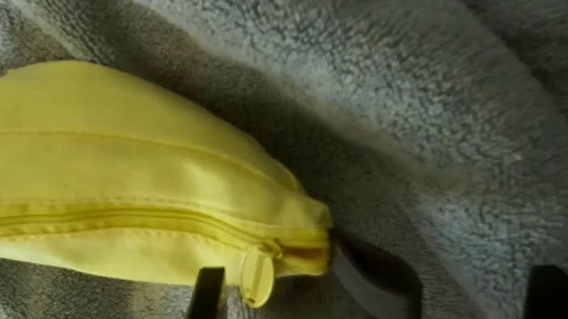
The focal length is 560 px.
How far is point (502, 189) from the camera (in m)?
0.163
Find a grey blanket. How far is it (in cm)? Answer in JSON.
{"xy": [418, 62], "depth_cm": 15.1}
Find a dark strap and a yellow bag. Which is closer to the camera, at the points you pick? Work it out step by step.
Dark strap: at (378, 277), depth: about 15.7 cm
Yellow bag: at (62, 168), depth: about 18.9 cm
Comparison: 15.7 < 18.9
Closer to the camera: dark strap
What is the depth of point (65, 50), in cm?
21.9
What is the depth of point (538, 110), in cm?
15.7
